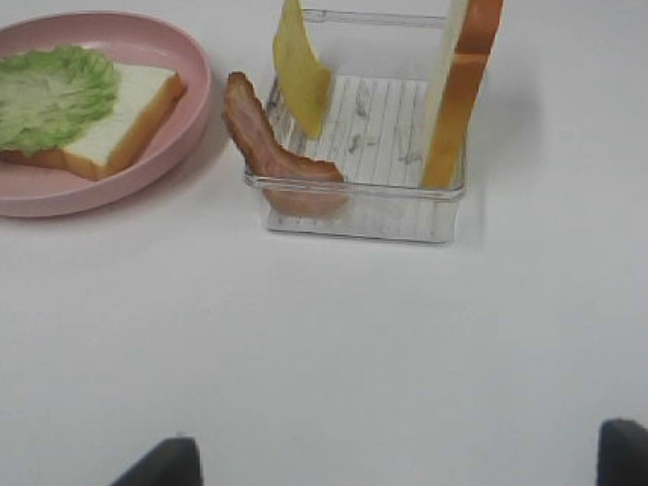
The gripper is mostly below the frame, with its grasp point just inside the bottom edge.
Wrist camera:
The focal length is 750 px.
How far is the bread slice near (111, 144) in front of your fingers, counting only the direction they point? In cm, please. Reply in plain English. The forward offset of the bread slice near (111, 144) from the gripper's fingertips along the gripper's pointing direction is 39.6 cm.
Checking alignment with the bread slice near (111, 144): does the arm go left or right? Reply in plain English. In this image, the bread slice near (111, 144) sits on the gripper's left.
